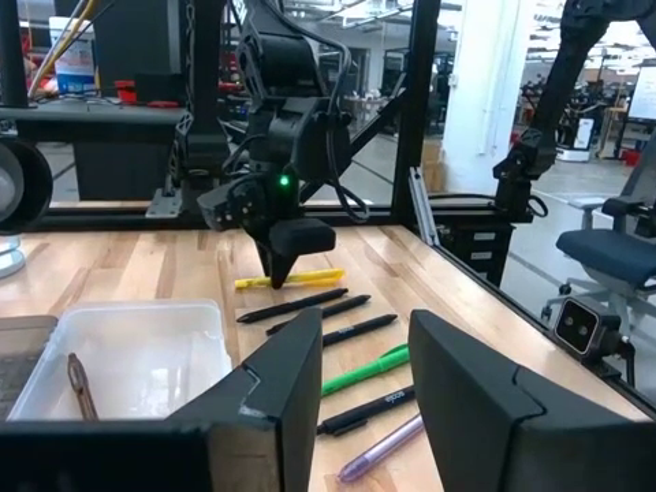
Aligning the TCP with the purple pen near (391,443) requires a shift to the right.
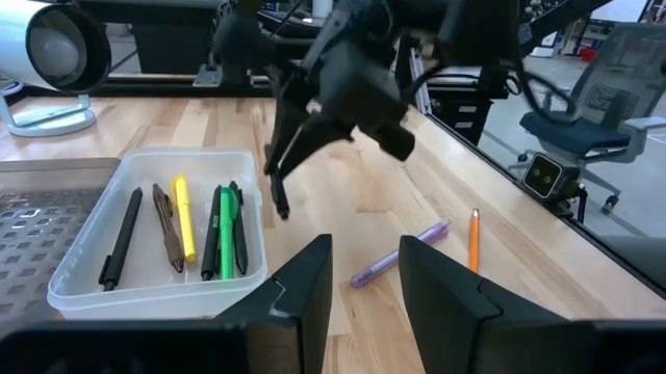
Aligning the TCP with the purple pen near (435,233) requires a shift to the right.
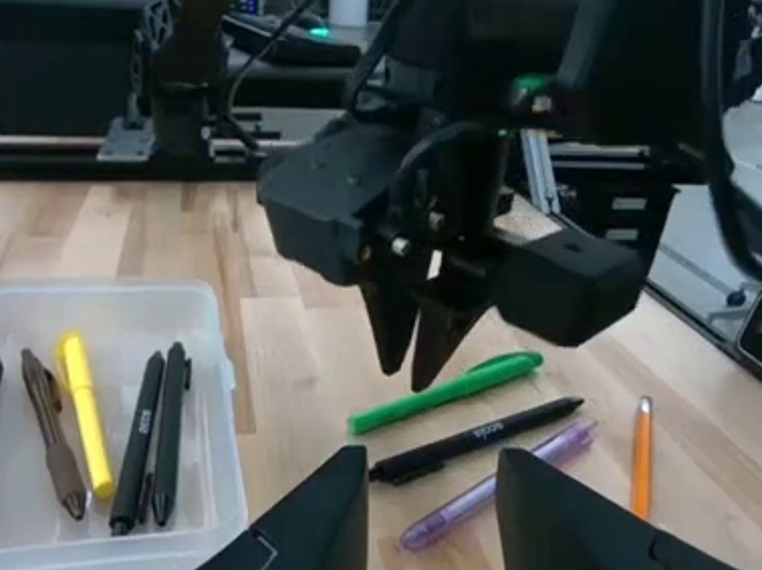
Aligning the TCP with the purple pen near (567,444) requires a shift to the right.
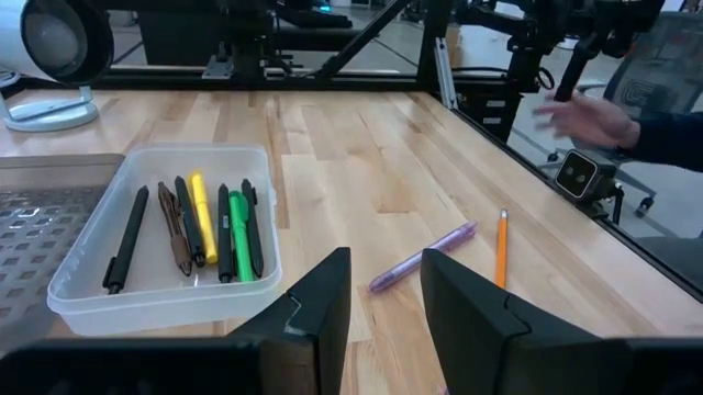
Aligning the TCP with the orange pencil near (501,263) requires a shift to the right.
